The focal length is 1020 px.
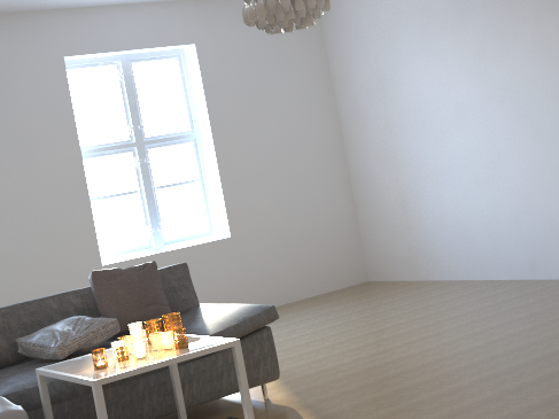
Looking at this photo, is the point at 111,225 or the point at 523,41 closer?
the point at 523,41

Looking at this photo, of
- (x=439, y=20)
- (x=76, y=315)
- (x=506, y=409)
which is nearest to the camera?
(x=506, y=409)

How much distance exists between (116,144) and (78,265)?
1.13 metres

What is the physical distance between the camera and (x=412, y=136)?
8.72 meters

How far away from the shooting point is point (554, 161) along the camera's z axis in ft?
24.3

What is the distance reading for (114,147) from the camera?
8599 mm

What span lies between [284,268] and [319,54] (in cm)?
204

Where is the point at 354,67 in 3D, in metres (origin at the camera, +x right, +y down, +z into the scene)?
(0.68, -1.30, 9.24)

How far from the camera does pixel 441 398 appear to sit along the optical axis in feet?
15.7

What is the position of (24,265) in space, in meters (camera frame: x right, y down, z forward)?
(-1.97, 0.43, 7.94)

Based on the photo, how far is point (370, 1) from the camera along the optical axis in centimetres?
887

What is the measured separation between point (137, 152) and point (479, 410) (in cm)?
492

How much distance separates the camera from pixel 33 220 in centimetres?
799

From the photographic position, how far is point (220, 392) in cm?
527

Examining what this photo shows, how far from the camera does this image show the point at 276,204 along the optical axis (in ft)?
30.0

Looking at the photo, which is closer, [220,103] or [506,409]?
[506,409]

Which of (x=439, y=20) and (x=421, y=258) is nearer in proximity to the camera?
(x=439, y=20)

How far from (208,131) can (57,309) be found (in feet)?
11.4

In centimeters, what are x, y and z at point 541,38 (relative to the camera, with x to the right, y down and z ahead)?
(190, -124, 731)

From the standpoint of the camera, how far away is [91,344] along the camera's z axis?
17.3 ft

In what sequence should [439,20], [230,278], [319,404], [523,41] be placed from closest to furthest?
[319,404]
[523,41]
[439,20]
[230,278]

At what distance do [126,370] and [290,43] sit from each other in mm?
5665

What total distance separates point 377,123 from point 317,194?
2.87ft
